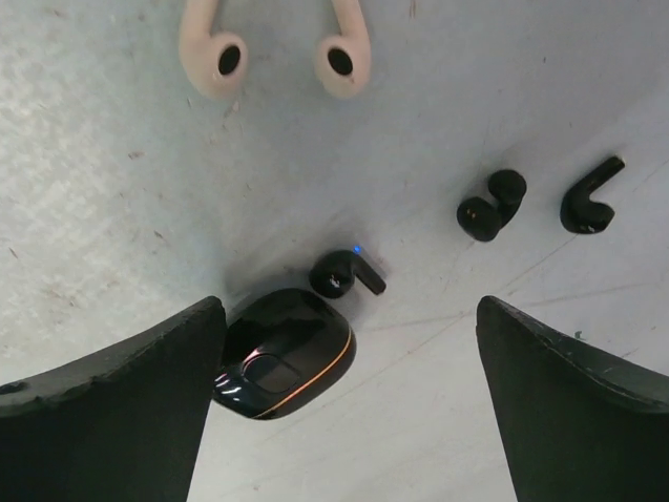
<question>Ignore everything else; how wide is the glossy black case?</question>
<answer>About 4.9 cm</answer>
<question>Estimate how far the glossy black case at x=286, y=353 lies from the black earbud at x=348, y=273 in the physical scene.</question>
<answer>About 3.4 cm</answer>
